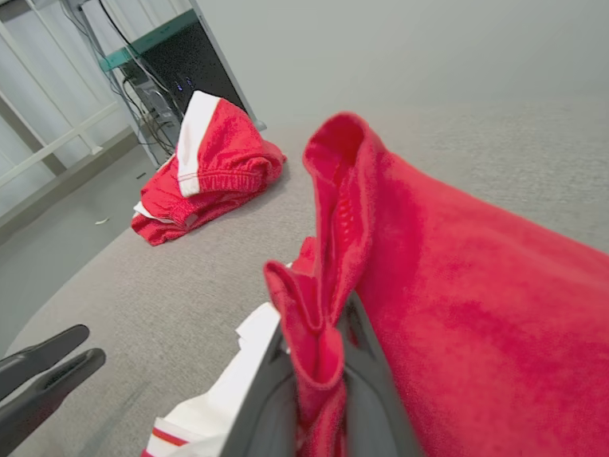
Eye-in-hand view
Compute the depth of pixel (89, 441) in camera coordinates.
24.1 centimeters.
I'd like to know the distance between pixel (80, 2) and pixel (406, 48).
77.4 centimeters.
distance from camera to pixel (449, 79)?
63.2 centimeters.
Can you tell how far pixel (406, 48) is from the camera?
64.3 centimeters.
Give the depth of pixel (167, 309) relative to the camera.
30.6 centimeters.
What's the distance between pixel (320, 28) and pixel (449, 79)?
25.8 centimeters.
